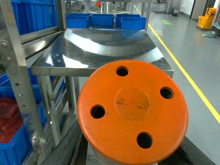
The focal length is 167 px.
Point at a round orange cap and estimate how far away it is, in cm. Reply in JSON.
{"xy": [133, 109], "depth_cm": 6.5}
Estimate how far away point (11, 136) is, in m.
0.806
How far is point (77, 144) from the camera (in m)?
0.068
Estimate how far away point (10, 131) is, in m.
0.829
